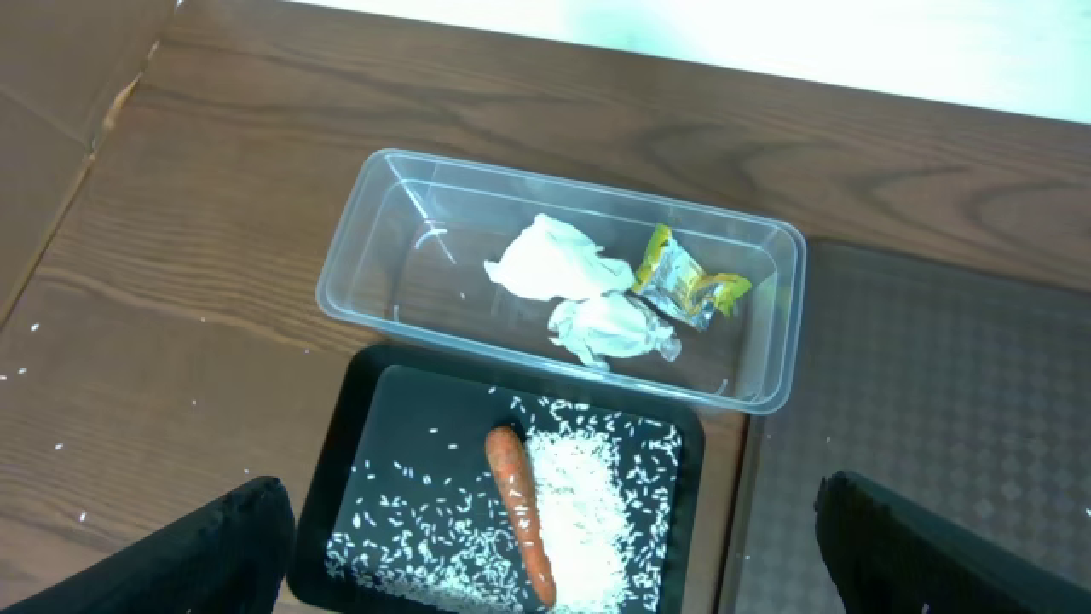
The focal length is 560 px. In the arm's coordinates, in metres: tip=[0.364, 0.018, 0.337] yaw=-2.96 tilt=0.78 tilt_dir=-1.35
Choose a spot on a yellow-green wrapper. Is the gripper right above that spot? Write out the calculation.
Yellow-green wrapper: pixel (692, 285)
Going straight down, the gripper lands at: (562, 496)
Gap right in the image ≈ 0.101 m
Gap up in the image ≈ 0.157 m
Image right, in the arm's axes = (cos(yaw), sin(yaw)) = (cos(-2.96), sin(-2.96)) = (-0.984, -0.181)
Image up, in the arm's axes = (-sin(yaw), cos(yaw)) = (0.181, -0.984)
Move = gap right × image right + gap up × image up = 0.101 × (-0.984, -0.181) + 0.157 × (0.181, -0.984) = (-0.071, -0.173) m
New position = tip + move = (0.364, 0.018) + (-0.071, -0.173) = (0.293, -0.155) m
Length of the move = √((-0.071)² + (-0.173)²) = 0.187 m
Lined up (within 0.02 m)? 0.187 ≥ 0.02, so no
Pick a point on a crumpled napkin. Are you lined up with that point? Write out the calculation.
Crumpled napkin: pixel (549, 258)
Going straight down, the gripper lands at: (562, 496)
Gap right in the image ≈ -0.010 m
Gap up in the image ≈ 0.171 m
Image right, in the arm's axes = (cos(yaw), sin(yaw)) = (cos(-2.96), sin(-2.96)) = (-0.984, -0.181)
Image up, in the arm's axes = (-sin(yaw), cos(yaw)) = (0.181, -0.984)
Move = gap right × image right + gap up × image up = -0.010 × (-0.984, -0.181) + 0.171 × (0.181, -0.984) = (0.041, -0.166) m
New position = tip + move = (0.364, 0.018) + (0.041, -0.166) = (0.405, -0.148) m
Length of the move = √(0.041² + (-0.166)²) = 0.171 m
Lined up (within 0.02 m)? 0.171 ≥ 0.02, so no
